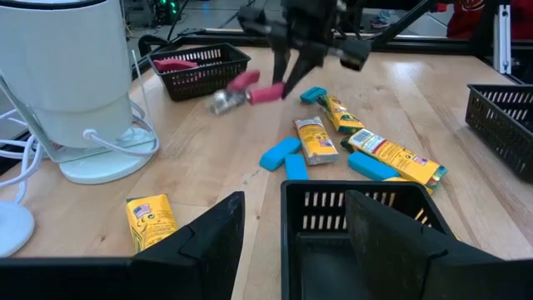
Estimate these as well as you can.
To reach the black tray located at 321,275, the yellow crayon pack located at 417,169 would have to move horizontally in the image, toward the left.
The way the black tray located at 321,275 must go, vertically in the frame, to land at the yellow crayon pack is up.
